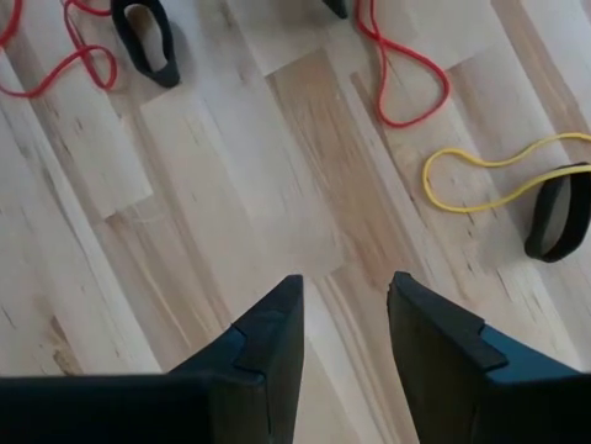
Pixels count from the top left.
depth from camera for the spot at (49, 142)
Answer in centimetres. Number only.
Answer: 24.2
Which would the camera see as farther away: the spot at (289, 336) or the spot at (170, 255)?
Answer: spot at (170, 255)
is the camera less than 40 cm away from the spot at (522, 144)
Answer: Yes
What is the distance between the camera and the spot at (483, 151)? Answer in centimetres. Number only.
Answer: 22.2
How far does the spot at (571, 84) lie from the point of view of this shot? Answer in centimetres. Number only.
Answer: 21.7
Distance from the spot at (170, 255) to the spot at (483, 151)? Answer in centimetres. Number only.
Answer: 19.0
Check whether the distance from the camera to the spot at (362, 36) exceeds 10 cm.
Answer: Yes
